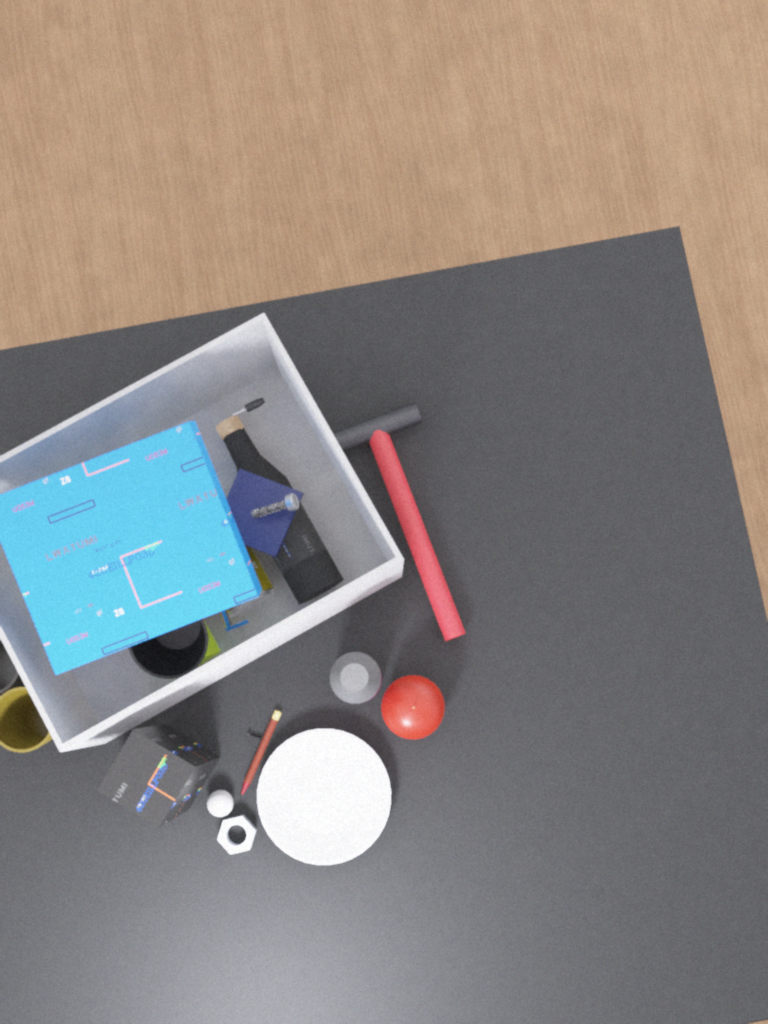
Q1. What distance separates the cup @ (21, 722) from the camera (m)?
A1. 1.58 metres.

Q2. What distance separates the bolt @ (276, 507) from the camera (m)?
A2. 1.54 metres.

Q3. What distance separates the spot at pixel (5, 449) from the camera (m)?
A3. 1.65 metres.

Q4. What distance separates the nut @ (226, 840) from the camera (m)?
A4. 1.57 metres.

